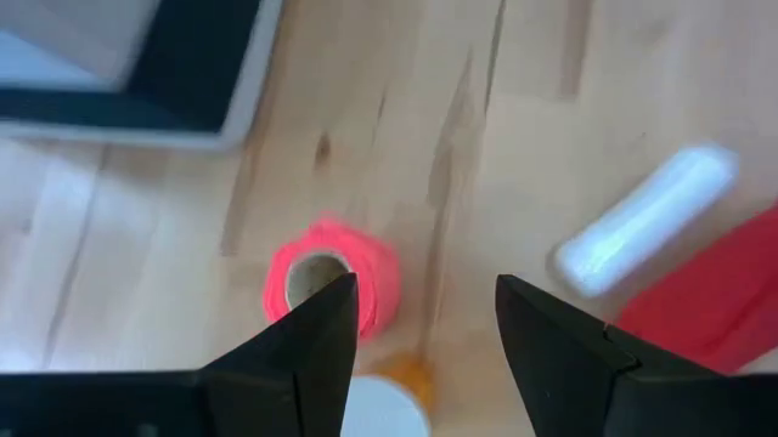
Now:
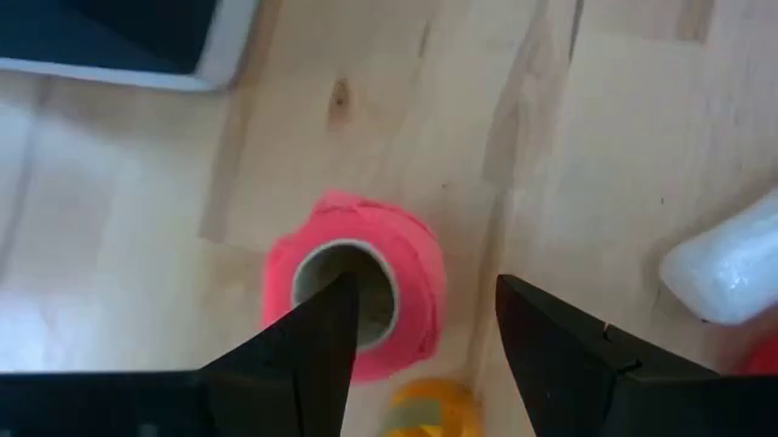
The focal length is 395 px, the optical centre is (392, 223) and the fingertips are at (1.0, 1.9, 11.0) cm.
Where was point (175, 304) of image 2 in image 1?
[198, 306]
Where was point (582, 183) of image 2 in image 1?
[499, 203]
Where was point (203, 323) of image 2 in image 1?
[219, 319]
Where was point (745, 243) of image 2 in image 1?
[606, 239]
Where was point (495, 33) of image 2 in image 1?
[432, 98]
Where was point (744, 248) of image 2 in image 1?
[605, 242]
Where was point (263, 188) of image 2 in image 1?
[267, 217]
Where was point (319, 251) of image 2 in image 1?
[305, 260]
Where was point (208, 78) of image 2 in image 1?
[228, 137]
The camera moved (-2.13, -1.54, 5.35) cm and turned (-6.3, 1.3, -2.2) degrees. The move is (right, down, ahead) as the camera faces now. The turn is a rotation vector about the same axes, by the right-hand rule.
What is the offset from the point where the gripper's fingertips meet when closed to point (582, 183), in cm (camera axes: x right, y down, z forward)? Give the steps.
In image 1: (499, 203)
Lens distortion: small
Corrected for the turn = (499, 203) rotated by (6.3, -1.3, 2.2) degrees = (492, 163)
Parallax in x = 492 - 582 = -90 px
Pixels from centre = 492 - 392 = 100 px
Depth = (focal length * move right - pixels from centre * move ahead) / parallax = (395 * (-2.13) - 100 * 5.35) / (-90) = (-841.35 - 535) / (-90) = -1376.35 / (-90) = 15.3 cm
Right of the camera = (x - centre x) * depth / focal length = (582 - 392) * 15.3 / 395 = 7.4 cm
Down from the camera = (y - centre y) * depth / focal length = (183 - 223) * 15.3 / 395 = -1.5 cm
From the fingertips = (right, down, depth) - fingertips = (7.4, -1.5, 15.3) - (1.0, 1.9, 11.0) = (6.4, -3.4, 4.3) cm
If I closed now, would that point be between the fingertips? no
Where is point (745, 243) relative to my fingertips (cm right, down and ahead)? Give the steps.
In image 1: (606, 239)
Lens distortion: small
Corrected for the turn = (606, 239) rotated by (6.3, -1.3, 2.2) degrees = (595, 204)
Parallax in x = 595 - 745 = -150 px
Pixels from centre = 595 - 392 = 203 px
Depth = (focal length * move right - pixels from centre * move ahead) / parallax = (395 * (-2.13) - 203 * 5.35) / (-150) = (-841.35 - 1086.05) / (-150) = -1927.4 / (-150) = 12.8 cm
Right of the camera: about 11.6 cm
Down from the camera: about 0.7 cm
From the fingertips = (right, down, depth) - fingertips = (11.6, 0.7, 12.8) - (1.0, 1.9, 11.0) = (10.6, -1.2, 1.8) cm
If I closed now, would that point be between the fingertips? no
